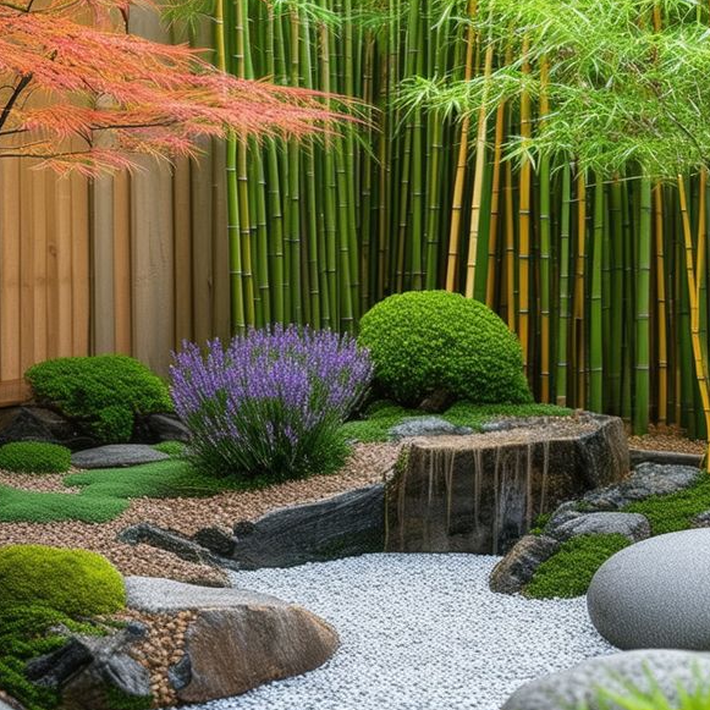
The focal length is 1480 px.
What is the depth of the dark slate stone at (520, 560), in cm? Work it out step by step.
Edge pixels: (547, 535), (495, 592)
Actual size: about 25.1 cm
Apparent size = sqrt((547 - 495)^2 + (592 - 535)^2) = 77 px
Distance = focal length * actual size / apparent size = 1480 * 25.1 / 77 = 482.4 cm
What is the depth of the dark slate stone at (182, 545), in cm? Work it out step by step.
Edge pixels: (120, 532), (233, 565)
Actual size: about 38.2 cm
Apparent size = sqrt((233 - 120)^2 + (565 - 532)^2) = 118 px
Distance = focal length * actual size / apparent size = 1480 * 38.2 / 118 = 479.1 cm
